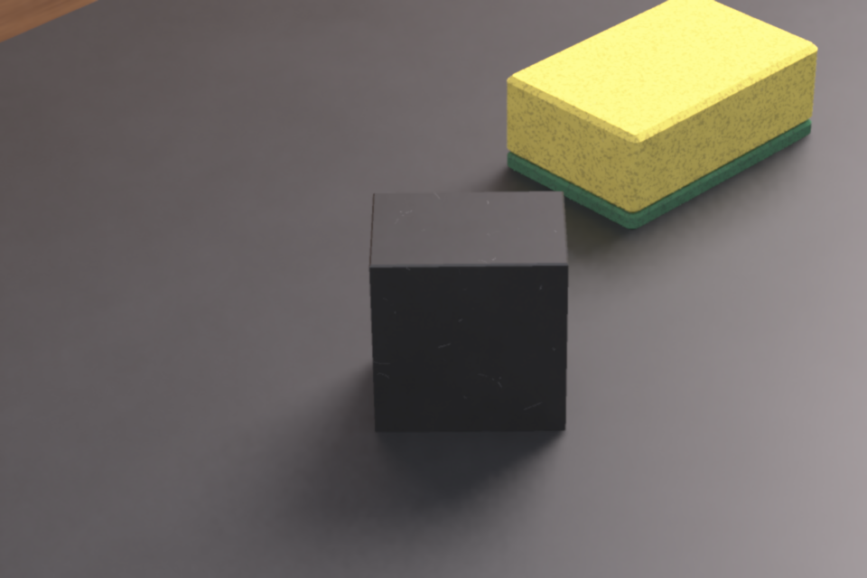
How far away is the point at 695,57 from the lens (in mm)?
870

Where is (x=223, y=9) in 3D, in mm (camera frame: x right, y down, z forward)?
(-84, -112, 989)

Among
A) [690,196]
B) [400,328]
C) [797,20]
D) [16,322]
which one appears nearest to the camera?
[400,328]

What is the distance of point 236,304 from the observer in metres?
0.810

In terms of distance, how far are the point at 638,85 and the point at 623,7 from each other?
0.137 m

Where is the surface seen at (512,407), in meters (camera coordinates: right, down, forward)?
(0.024, 0.036, 0.744)

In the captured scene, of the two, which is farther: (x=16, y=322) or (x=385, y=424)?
(x=16, y=322)

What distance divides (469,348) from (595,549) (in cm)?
7.3

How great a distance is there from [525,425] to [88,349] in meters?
0.146

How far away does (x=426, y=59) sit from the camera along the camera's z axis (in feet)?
3.120

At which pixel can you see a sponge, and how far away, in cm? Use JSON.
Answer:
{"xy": [660, 108], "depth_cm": 84.0}

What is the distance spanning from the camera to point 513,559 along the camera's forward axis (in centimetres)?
69.9

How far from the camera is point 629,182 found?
83.4cm

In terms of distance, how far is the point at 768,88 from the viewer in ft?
2.839

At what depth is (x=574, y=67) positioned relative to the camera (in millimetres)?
866

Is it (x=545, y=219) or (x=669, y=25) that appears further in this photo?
(x=669, y=25)

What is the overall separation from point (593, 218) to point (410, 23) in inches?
6.38

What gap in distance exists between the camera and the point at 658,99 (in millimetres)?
845
